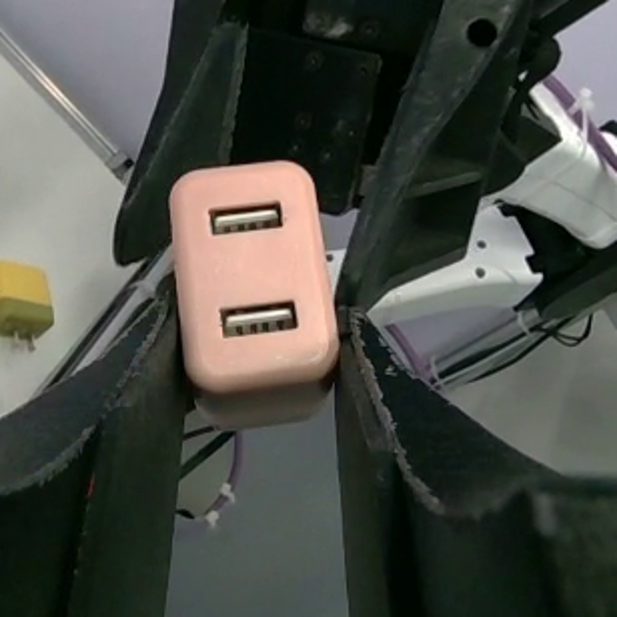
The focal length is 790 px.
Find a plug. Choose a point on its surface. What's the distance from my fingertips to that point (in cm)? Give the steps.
Where the fingertips would meet: at (266, 320), depth ≈ 14.9 cm
Plug: at (251, 271), depth ≈ 13.2 cm
Ahead = object depth − fingertip depth = 13.2 − 14.9 = -1.7 cm
Right of the fingertips ≈ -0.2 cm
Down from the fingertips ≈ -1.0 cm
Straight-line distance = √(ahead² + right² + down²) = √((-1.7)² + (-0.2)² + (-1.0)²) = 2.0 cm
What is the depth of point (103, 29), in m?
0.76
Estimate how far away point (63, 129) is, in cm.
70.6
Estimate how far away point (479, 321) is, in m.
0.80
